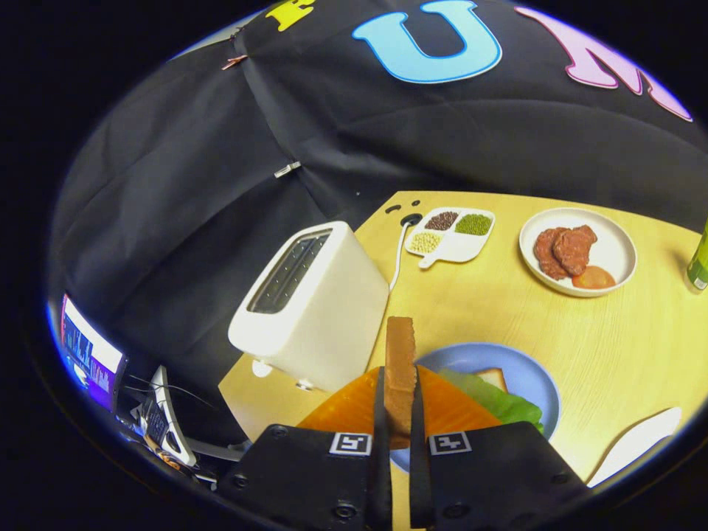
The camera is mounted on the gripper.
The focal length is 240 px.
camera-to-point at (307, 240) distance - 341 mm
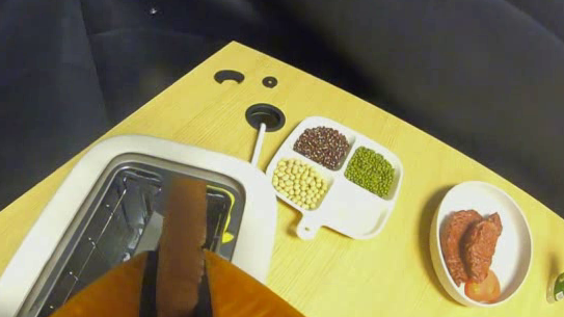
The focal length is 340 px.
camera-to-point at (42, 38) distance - 520 mm
